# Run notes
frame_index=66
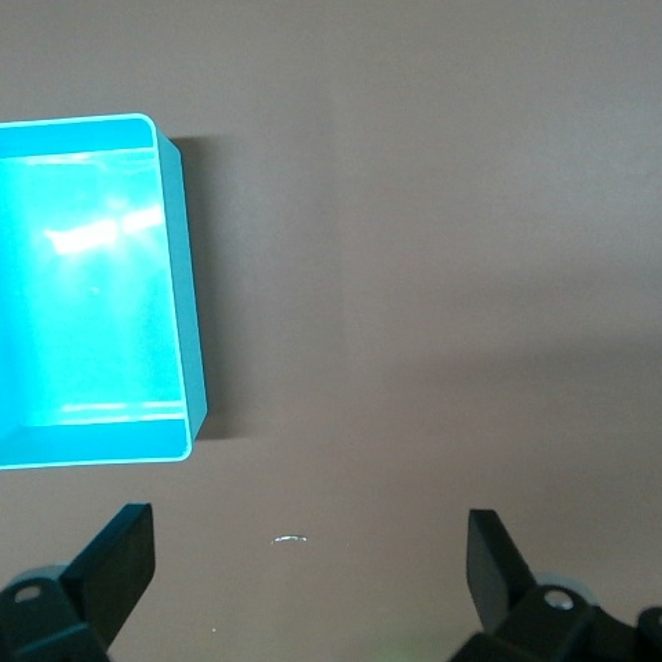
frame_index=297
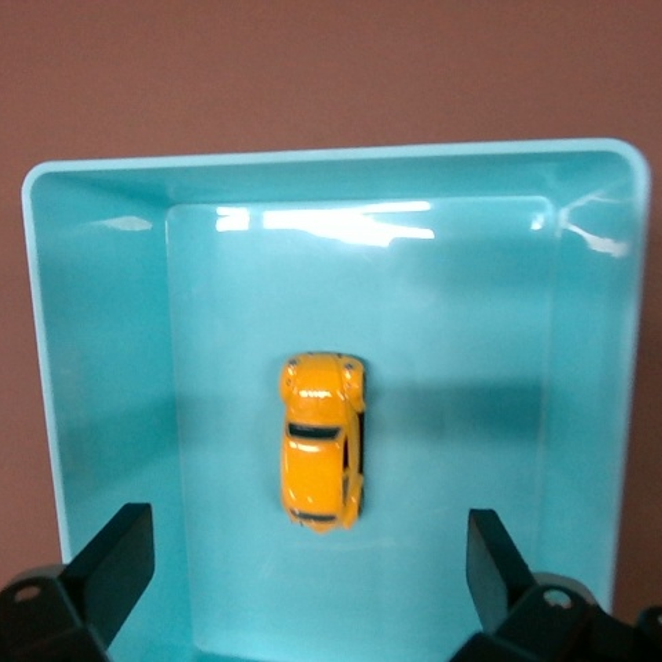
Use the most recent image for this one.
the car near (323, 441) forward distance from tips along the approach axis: 4.6in
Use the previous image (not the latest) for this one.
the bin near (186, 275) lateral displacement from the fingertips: 6.1in left
